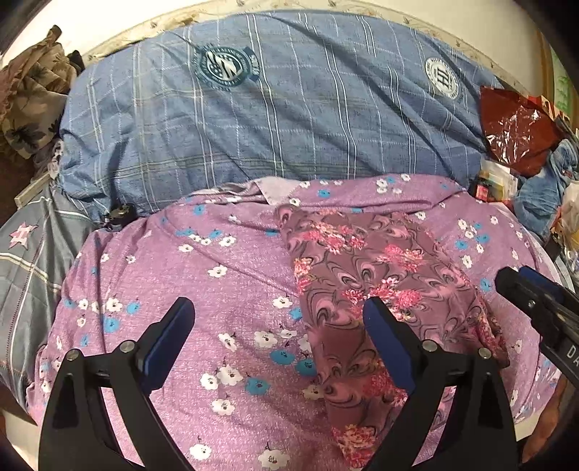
Operator: Find which of the spot at column 277, row 264 and the spot at column 181, row 212 lies farther from the camera.
Robot: Ranking the spot at column 277, row 264 and the spot at column 181, row 212 by depth, the farther comes out as the spot at column 181, row 212.
Operator: Quick one: depth of the spot at column 130, row 166? Round it.
Robot: In this image, the depth of the spot at column 130, row 166 is roughly 39 centimeters.
Operator: How far away does the spot at column 107, row 292 sit from the point where this was shot? Round it.
Robot: The distance from the camera to the spot at column 107, row 292 is 25 centimeters.
Operator: I want to know how far the spot at column 231, row 259 is from the camera. Round it.
Robot: Measured from the camera, the spot at column 231, row 259 is 29 centimeters away.
Operator: Which sits in front relative to the camera, the spot at column 182, row 246 or the spot at column 279, row 137?
Robot: Of the spot at column 182, row 246 and the spot at column 279, row 137, the shallower in depth is the spot at column 182, row 246.
Operator: Can you estimate how far the spot at column 277, row 264 is from the spot at column 231, row 259? Round it.
Robot: The distance from the spot at column 231, row 259 to the spot at column 277, row 264 is 6 centimeters.
Operator: Next, the distance between the spot at column 107, row 292 and the spot at column 279, row 137. Round it.
Robot: The estimated distance from the spot at column 279, row 137 to the spot at column 107, row 292 is 40 centimeters.
